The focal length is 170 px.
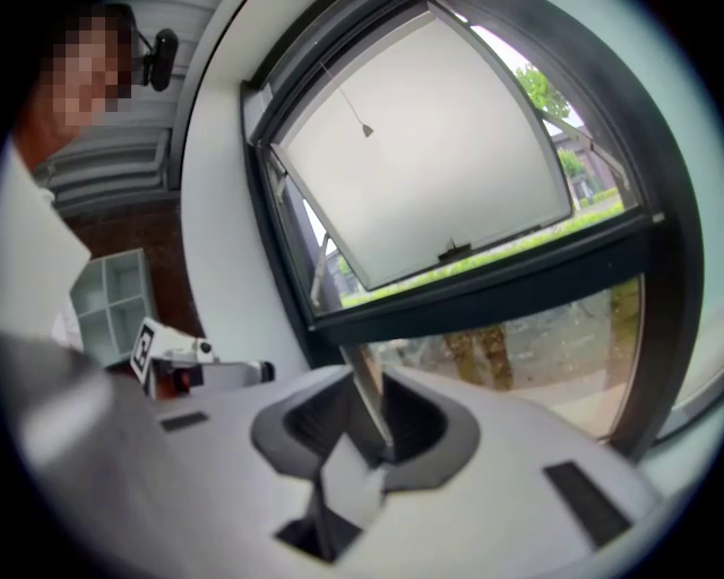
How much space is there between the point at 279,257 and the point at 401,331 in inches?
17.34

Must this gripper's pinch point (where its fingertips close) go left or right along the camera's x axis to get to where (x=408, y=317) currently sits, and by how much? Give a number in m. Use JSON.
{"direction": "right", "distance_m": 0.093}

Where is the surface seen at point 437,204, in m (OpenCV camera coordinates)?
(0.231, -0.261, 0.493)

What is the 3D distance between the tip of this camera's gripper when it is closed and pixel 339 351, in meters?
0.529

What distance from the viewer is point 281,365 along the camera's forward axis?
0.462m

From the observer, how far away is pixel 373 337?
0.396 meters

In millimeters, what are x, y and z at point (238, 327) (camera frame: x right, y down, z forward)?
(-353, 118, 402)

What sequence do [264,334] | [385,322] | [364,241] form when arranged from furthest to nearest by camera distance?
[364,241] → [264,334] → [385,322]

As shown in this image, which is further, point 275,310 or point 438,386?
point 275,310

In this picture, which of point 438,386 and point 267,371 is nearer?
point 438,386

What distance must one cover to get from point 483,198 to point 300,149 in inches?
27.60

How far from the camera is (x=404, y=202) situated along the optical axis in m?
0.535

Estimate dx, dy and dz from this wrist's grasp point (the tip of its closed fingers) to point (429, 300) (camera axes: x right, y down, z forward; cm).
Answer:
(11.9, -2.6, 18.1)

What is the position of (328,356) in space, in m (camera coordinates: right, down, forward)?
(-0.126, 0.247, 0.553)

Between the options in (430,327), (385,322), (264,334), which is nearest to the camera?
(430,327)

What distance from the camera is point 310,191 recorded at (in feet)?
2.125

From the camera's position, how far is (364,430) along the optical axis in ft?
1.848

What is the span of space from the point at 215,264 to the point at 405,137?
679 millimetres

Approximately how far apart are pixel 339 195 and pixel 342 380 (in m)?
0.666

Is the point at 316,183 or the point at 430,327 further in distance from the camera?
the point at 316,183

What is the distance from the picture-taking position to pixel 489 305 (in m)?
0.240

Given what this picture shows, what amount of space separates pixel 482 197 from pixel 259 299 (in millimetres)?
750

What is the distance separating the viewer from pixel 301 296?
0.513 metres

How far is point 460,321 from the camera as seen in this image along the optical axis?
27.5 cm

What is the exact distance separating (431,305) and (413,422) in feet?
0.790

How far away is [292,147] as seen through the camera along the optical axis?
1.859 feet

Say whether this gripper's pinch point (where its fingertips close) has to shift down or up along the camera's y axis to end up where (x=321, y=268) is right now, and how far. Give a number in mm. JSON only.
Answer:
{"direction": "up", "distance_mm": 114}
